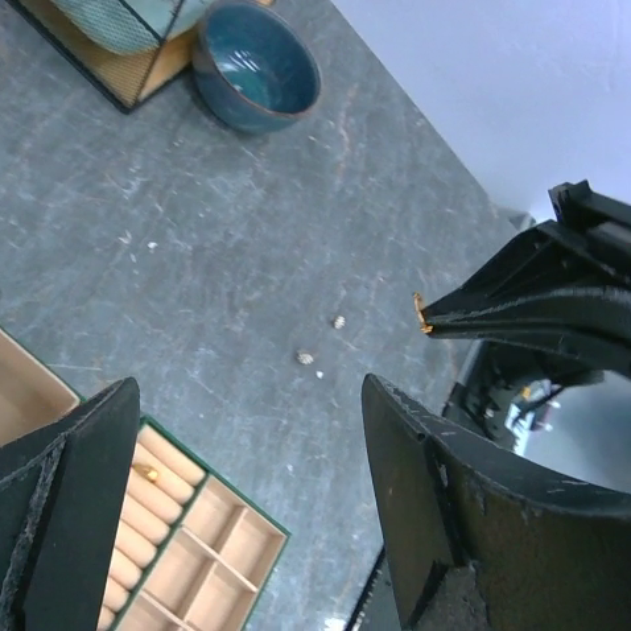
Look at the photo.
Question: how much further does the gripper need to advance to be level with the pale stud
Answer: ~265 mm.

Question: How far across, left or right, is the insert tray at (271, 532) from the jaws?
Answer: 16 mm to the right.

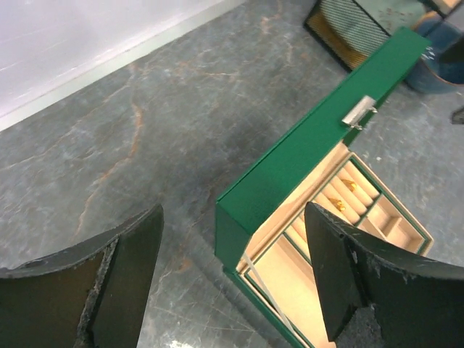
Question: how much further does the gripper need to advance to be level with the green box at (290, 167)
Answer: ~34 mm.

Question: How far across, left or right, is the small silver clasp at (359, 113) from the jaws?
Answer: 86 mm to the right.

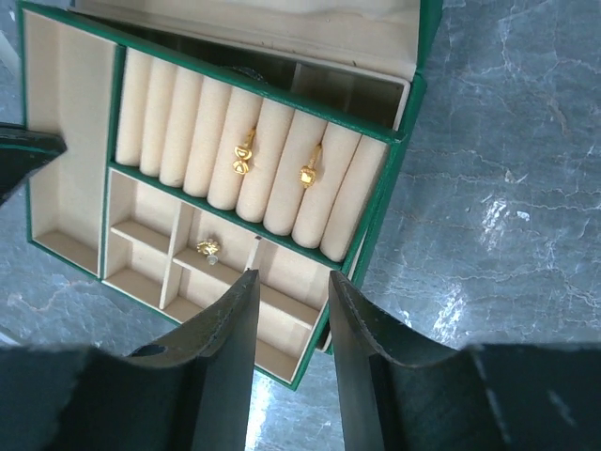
Question: how much further does the gripper need to advance to be level with the gold stud at (208, 248)
Answer: ~53 mm.

Question: How far across, left or right, is the gold stud at (208, 248) from the jaws?
Answer: 52 mm to the left.

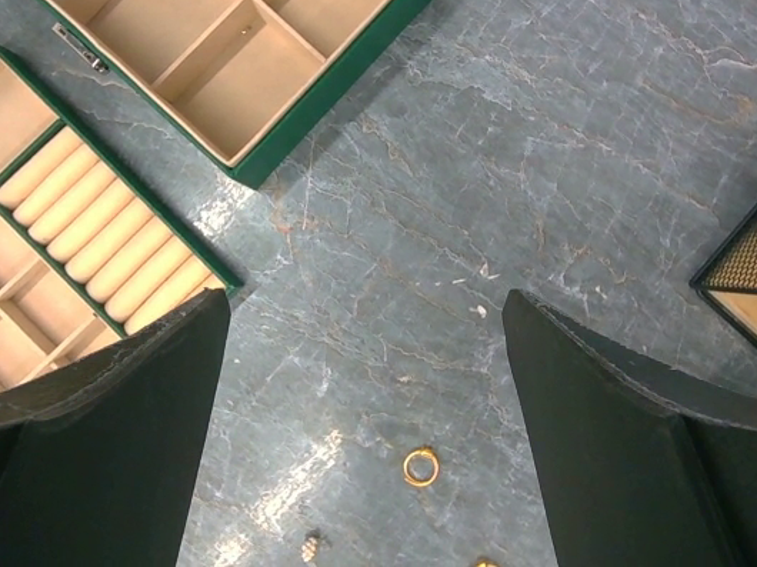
Question: How far across, left or right, is the small stud at (310, 542) from the jaws?
Answer: 36 mm to the left.

